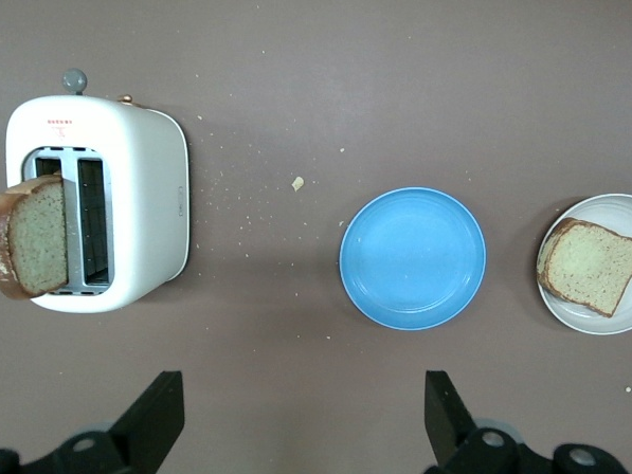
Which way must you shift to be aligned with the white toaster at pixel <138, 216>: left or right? left
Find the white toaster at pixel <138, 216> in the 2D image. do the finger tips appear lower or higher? lower
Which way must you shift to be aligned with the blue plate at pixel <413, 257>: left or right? right
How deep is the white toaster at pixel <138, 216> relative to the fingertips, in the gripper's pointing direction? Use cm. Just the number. 26.0
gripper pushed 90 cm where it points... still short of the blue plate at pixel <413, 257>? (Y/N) N
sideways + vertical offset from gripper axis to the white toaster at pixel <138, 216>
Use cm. left by 18.8, up by 4.8
